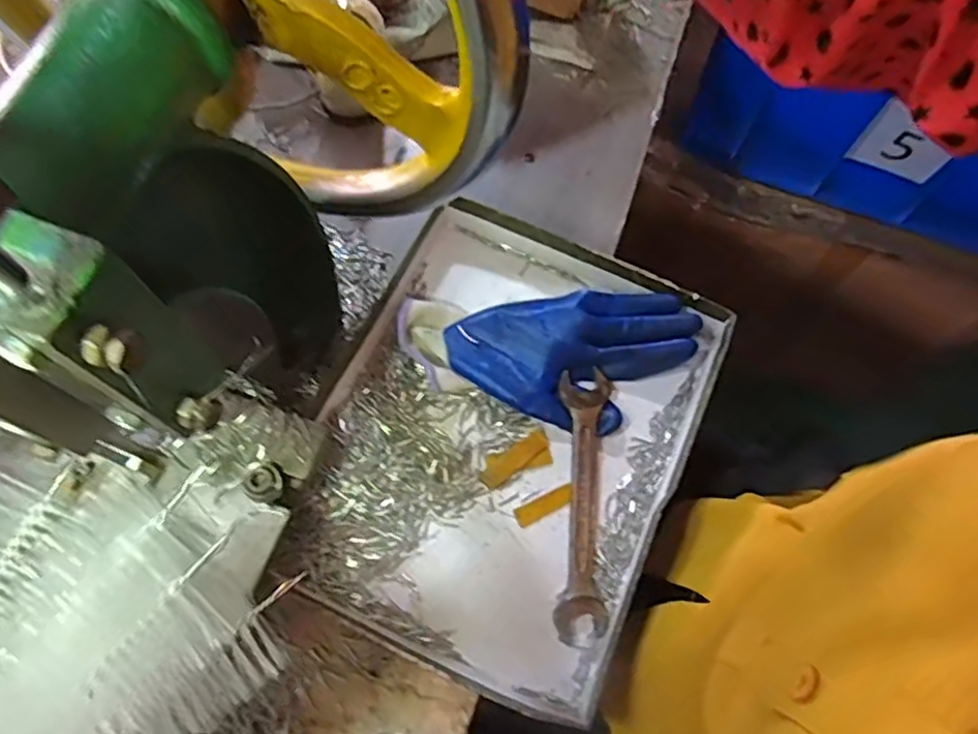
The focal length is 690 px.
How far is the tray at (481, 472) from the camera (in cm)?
47.8
